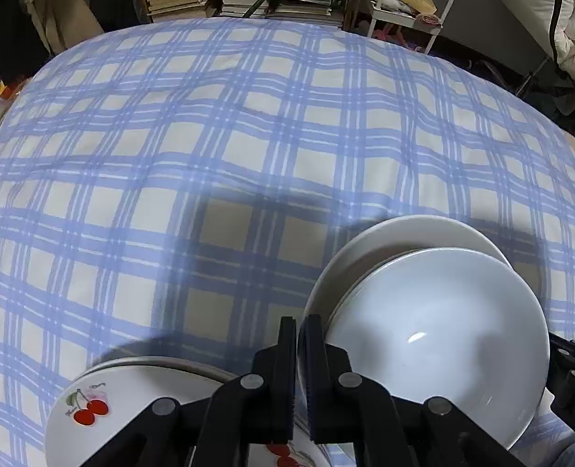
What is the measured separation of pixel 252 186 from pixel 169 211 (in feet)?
0.19

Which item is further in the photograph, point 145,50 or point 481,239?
point 145,50

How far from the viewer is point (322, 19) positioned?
74.4cm

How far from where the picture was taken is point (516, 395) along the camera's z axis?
96mm

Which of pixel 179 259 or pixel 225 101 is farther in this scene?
pixel 225 101

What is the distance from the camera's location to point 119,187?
0.18 metres

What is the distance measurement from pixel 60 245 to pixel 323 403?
211mm

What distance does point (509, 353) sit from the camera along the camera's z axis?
11.1cm

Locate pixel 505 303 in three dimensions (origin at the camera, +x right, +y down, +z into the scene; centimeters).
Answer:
(11.3, 3.5, 11.3)

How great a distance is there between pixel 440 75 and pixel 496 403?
0.32m

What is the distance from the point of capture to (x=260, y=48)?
0.802ft

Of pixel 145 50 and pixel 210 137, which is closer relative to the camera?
pixel 210 137

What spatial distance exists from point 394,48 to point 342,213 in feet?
0.80

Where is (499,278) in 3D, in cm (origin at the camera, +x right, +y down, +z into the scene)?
(10.4, 2.1, 11.1)

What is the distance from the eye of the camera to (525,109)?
265 mm

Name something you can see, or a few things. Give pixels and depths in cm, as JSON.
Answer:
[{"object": "checked cloth", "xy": [260, 136], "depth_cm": 20.2}]

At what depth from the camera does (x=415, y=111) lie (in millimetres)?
223

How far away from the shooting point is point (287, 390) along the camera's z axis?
2.90 inches
